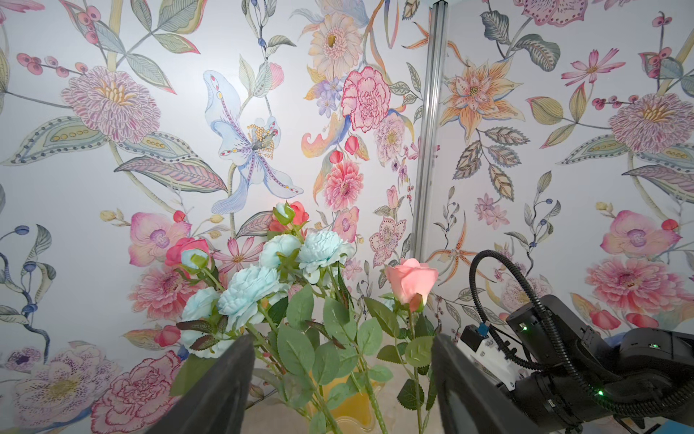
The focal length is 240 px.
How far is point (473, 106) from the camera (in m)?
0.675
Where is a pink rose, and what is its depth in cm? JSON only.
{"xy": [410, 276], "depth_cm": 29.0}
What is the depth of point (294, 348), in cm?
25.3
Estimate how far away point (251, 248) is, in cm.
51.1
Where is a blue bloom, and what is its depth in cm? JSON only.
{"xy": [324, 247], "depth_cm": 29.5}
